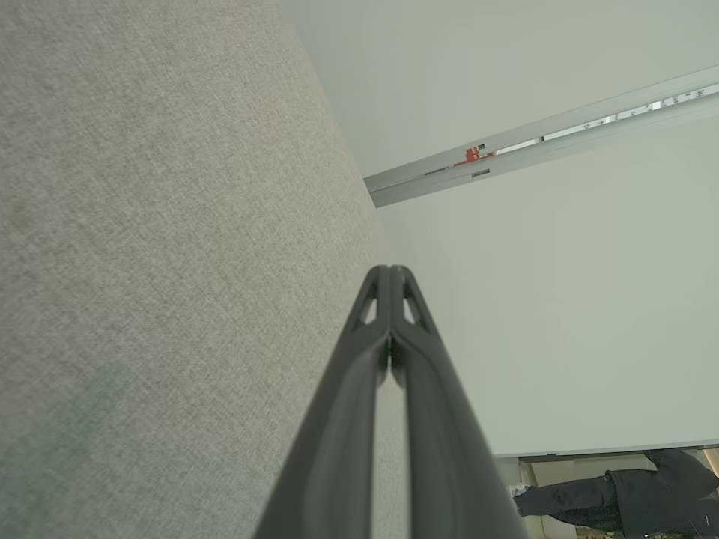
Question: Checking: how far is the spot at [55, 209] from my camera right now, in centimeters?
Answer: It's 13.2 cm away.

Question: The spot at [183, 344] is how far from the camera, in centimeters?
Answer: Depth: 16.7 cm.

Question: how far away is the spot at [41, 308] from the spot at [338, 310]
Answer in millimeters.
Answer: Roughly 186 mm in a straight line.

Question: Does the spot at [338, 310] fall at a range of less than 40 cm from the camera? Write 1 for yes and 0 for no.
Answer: 1

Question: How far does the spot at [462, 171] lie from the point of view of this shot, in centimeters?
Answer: Its depth is about 69.6 cm.

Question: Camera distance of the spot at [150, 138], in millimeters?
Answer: 171 mm from the camera.

